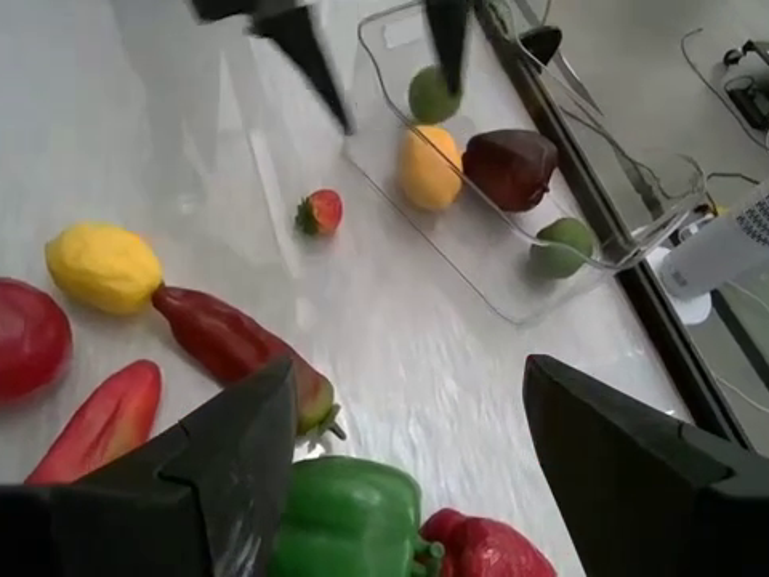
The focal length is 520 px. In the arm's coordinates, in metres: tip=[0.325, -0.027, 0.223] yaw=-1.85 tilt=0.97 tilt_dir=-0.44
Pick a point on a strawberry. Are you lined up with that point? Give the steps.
Strawberry: pixel (319, 210)
Where the gripper would land if lowered straight down: (302, 519)
Error right in the image ~ 0.001 m
Error up in the image ~ 0.215 m
Image right, in the arm's axes = (cos(yaw), sin(yaw)) = (cos(-1.85), sin(-1.85)) = (-0.276, -0.961)
Image up, in the arm's axes = (-sin(yaw), cos(yaw)) = (0.961, -0.276)
Move = error right * image right + error up * image up = 0.001 * (-0.276, -0.961) + 0.215 * (0.961, -0.276) = (0.206, -0.060) m
New position = tip + move = (0.325, -0.027) + (0.206, -0.060) = (0.531, -0.087) m
Distance to move = sqrt(0.206**2 + (-0.060)**2) = 0.215 m
Lined up (within 0.02 m)? 0.215 >= 0.02, so no
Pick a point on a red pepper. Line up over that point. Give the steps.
Red pepper: pixel (106, 431)
Where the gripper would land if lowered straight down: (302, 519)
Error right in the image ~ -0.100 m
Error up in the image ~ 0.041 m
Image right, in the arm's axes = (cos(yaw), sin(yaw)) = (cos(-1.85), sin(-1.85)) = (-0.276, -0.961)
Image up, in the arm's axes = (-sin(yaw), cos(yaw)) = (0.961, -0.276)
Move = error right * image right + error up * image up = -0.100 * (-0.276, -0.961) + 0.041 * (0.961, -0.276) = (0.067, 0.085) m
New position = tip + move = (0.325, -0.027) + (0.067, 0.085) = (0.392, 0.058) m
Distance to move = sqrt(0.067**2 + 0.085**2) = 0.108 m
Lined up before the move (within 0.02 m)? 0.108 >= 0.02, so no
